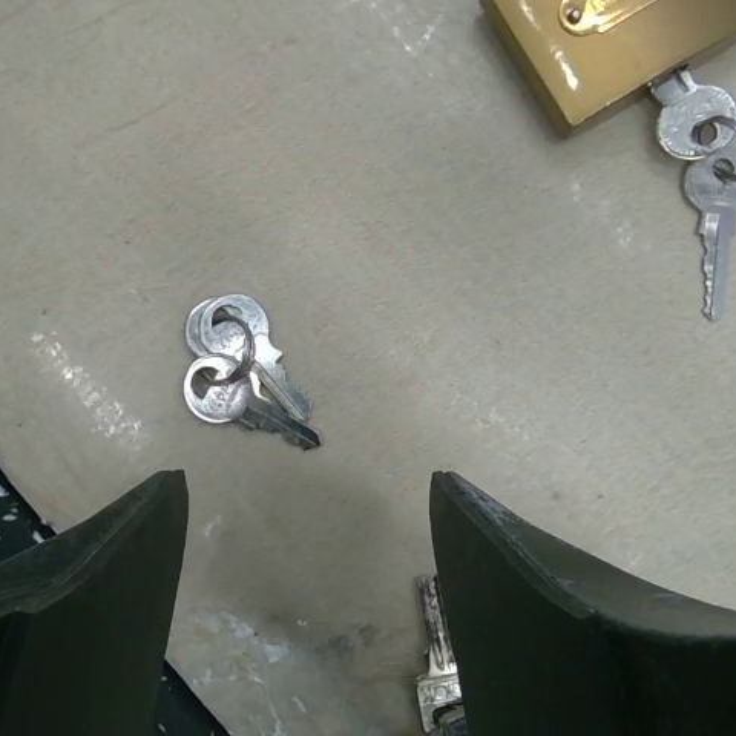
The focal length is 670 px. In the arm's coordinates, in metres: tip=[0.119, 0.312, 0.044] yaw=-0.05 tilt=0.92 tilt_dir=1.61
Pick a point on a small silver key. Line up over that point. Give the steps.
Small silver key: pixel (693, 103)
Going straight down, the gripper lands at: (321, 485)
Gap right in the image ≈ 0.096 m
Gap up in the image ≈ 0.098 m
Image right, in the arm's axes = (cos(yaw), sin(yaw)) = (cos(-0.05), sin(-0.05)) = (0.999, -0.050)
Image up, in the arm's axes = (-sin(yaw), cos(yaw)) = (0.050, 0.999)
Move = gap right × image right + gap up × image up = 0.096 × (0.999, -0.050) + 0.098 × (0.050, 0.999) = (0.101, 0.093) m
Goal = tip + move = (0.119, 0.312) + (0.101, 0.093) = (0.220, 0.405) m
Distance to move = √(0.101² + 0.093²) = 0.137 m
Lined up before moving (within 0.02 m)? 0.137 ≥ 0.02, so no
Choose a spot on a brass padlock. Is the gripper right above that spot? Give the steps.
Brass padlock: pixel (589, 46)
Going straight down, the gripper lands at: (321, 485)
Gap right in the image ≈ 0.069 m
Gap up in the image ≈ 0.109 m
Image right, in the arm's axes = (cos(yaw), sin(yaw)) = (cos(-0.05), sin(-0.05)) = (0.999, -0.050)
Image up, in the arm's axes = (-sin(yaw), cos(yaw)) = (0.050, 0.999)
Move = gap right × image right + gap up × image up = 0.069 × (0.999, -0.050) + 0.109 × (0.050, 0.999) = (0.074, 0.105) m
Goal = tip + move = (0.119, 0.312) + (0.074, 0.105) = (0.193, 0.417) m
Distance to move = √(0.074² + 0.105²) = 0.128 m
Lined up (within 0.02 m)? 0.128 ≥ 0.02, so no
